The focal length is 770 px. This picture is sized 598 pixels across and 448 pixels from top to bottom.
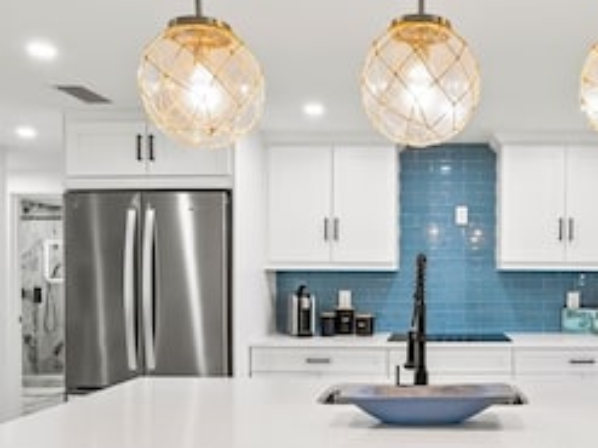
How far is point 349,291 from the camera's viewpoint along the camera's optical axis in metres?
4.94

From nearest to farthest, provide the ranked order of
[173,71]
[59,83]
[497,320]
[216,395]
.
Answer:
1. [173,71]
2. [216,395]
3. [59,83]
4. [497,320]

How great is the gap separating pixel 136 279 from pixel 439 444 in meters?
3.13

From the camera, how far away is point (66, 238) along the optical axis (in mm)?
4690

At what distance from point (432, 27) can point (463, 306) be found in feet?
10.9

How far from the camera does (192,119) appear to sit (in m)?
2.03

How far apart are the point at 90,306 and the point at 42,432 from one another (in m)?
2.78

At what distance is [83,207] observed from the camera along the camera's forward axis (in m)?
4.64

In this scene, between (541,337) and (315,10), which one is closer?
(315,10)

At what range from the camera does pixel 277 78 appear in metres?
3.63

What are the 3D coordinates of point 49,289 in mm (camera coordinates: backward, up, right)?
(-9053, -752, -2687)

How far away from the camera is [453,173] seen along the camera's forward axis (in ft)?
16.1

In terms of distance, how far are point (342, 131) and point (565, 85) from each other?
1.52 metres

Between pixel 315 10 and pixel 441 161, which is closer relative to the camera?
pixel 315 10

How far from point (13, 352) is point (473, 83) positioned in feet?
18.4

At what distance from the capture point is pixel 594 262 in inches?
173

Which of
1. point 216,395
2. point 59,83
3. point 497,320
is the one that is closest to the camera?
point 216,395

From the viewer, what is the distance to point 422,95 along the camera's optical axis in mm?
1828

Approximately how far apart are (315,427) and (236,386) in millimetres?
820

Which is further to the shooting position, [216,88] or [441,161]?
[441,161]

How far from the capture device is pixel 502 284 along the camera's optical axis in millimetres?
4828

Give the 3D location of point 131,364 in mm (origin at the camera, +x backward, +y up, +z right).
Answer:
(-4505, -802, -915)

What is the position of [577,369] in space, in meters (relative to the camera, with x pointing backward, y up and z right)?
(-4.11, -0.82, 1.57)
